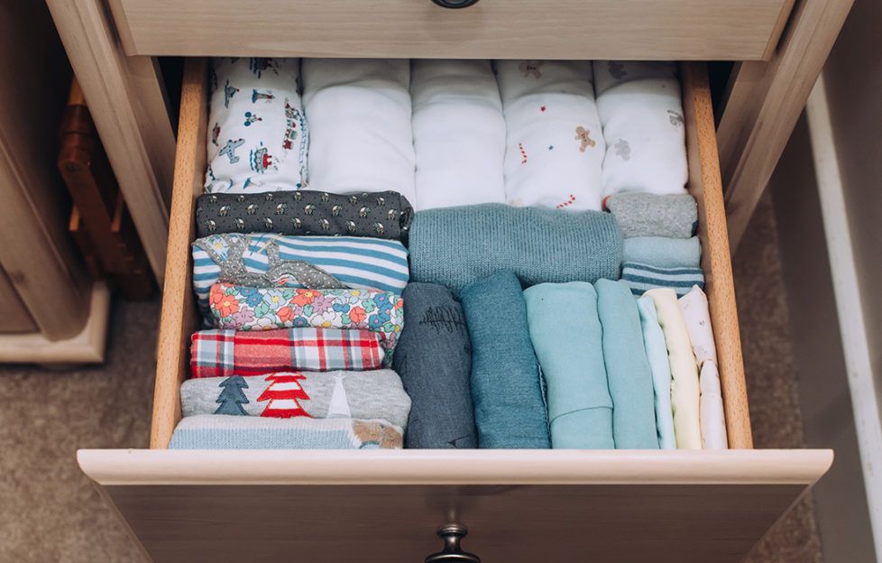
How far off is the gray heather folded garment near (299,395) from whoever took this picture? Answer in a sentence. The depth of the gray heather folded garment near (299,395) is 41.1 inches.
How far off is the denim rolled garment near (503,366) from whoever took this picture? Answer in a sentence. The depth of the denim rolled garment near (503,366) is 41.9 inches.
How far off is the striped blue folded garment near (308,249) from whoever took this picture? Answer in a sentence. The depth of the striped blue folded garment near (308,249) is 43.2 inches.
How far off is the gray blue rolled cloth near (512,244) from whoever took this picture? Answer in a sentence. The depth of the gray blue rolled cloth near (512,244) is 43.8 inches.
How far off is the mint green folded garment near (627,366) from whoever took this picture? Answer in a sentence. The depth of the mint green folded garment near (627,366) is 41.7 inches.
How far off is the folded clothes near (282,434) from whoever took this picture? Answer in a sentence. The depth of the folded clothes near (282,434) is 39.8 inches.
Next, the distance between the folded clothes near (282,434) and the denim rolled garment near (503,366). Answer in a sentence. The segment joining the folded clothes near (282,434) and the denim rolled garment near (503,366) has a length of 7.4 inches.
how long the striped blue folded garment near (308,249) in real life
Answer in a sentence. The maximum extent of the striped blue folded garment near (308,249) is roughly 7.0 inches.
